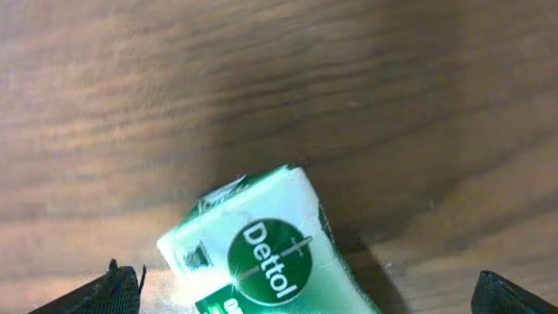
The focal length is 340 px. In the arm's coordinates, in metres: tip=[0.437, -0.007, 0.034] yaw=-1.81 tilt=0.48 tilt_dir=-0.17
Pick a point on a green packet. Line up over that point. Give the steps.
Green packet: at (288, 310)
Where the gripper would land: (305, 282)
Offset right in the image ≈ -0.005 m
Offset up in the image ≈ -0.008 m
Image right, in the arm's axes = (cos(yaw), sin(yaw)) = (cos(-1.81), sin(-1.81)) = (-0.237, -0.972)
Image up, in the arm's axes = (-sin(yaw), cos(yaw)) = (0.972, -0.237)
Move = offset right · image right + offset up · image up = -0.005 · (-0.237, -0.972) + (-0.008) · (0.972, -0.237) = (-0.007, 0.007) m
Goal = tip + move = (0.437, -0.007) + (-0.007, 0.007) = (0.430, 0.000) m
Length of the move = √((-0.007)² + 0.007²) = 0.010 m
Already lined up (within 0.02 m)? 0.010 < 0.02, so yes
